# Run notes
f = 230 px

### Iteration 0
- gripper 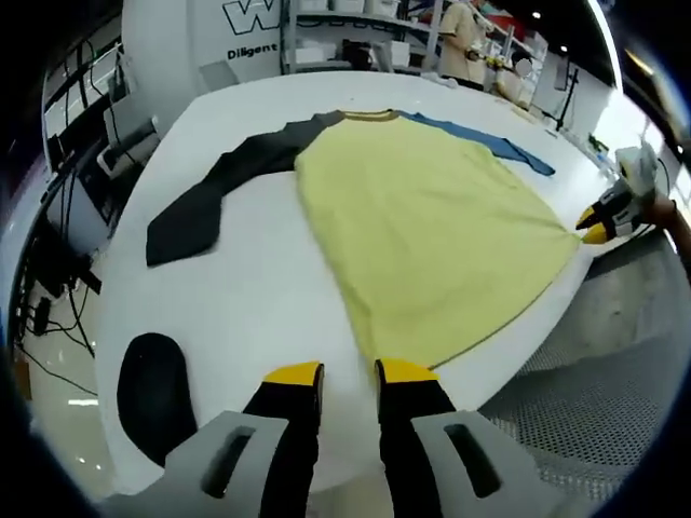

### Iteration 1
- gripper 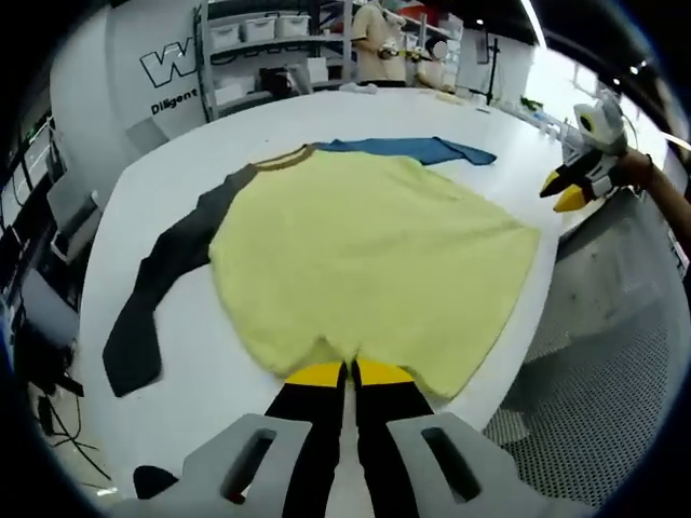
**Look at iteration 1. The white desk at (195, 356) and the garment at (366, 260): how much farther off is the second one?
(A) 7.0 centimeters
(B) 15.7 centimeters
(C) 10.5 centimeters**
A

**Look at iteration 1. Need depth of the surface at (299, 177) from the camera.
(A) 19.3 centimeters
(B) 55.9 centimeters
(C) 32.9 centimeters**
C

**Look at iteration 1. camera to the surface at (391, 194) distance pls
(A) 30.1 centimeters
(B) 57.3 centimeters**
A

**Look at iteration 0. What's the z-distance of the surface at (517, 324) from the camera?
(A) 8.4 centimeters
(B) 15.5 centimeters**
B

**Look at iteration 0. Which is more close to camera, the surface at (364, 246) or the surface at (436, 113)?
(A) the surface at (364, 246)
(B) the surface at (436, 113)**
A

